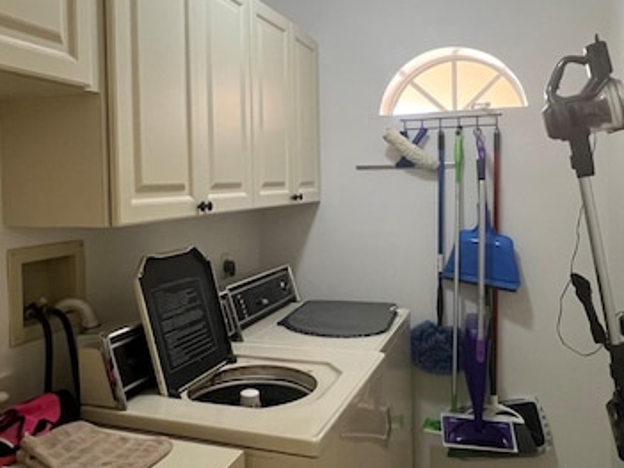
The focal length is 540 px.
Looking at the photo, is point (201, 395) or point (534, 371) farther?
point (534, 371)

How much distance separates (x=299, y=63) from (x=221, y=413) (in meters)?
1.60

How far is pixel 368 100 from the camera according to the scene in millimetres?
2592

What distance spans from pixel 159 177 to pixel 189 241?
2.63 ft

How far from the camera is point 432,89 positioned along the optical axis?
8.68 feet

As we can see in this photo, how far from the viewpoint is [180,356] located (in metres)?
1.62

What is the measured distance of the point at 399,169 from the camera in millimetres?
2562

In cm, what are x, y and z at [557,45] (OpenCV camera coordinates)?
(104, -81, 233)

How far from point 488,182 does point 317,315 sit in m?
0.95

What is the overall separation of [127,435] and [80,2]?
40.4 inches

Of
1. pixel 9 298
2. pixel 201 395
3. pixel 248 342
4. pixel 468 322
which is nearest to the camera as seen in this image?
pixel 9 298

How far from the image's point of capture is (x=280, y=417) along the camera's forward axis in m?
1.39

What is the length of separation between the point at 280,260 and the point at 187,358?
122cm

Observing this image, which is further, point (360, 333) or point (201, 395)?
point (360, 333)

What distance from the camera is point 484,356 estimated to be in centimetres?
234

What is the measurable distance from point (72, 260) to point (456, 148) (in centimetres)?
167

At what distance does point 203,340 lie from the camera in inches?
68.5

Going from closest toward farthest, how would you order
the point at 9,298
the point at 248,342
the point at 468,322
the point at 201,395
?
the point at 9,298
the point at 201,395
the point at 248,342
the point at 468,322

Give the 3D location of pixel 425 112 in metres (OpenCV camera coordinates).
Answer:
(0.53, -0.58, 2.58)

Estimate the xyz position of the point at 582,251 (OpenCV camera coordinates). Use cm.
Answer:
(112, 6, 236)

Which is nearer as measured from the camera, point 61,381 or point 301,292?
point 61,381

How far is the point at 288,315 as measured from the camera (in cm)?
242

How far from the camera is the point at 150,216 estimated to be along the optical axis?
4.57 feet
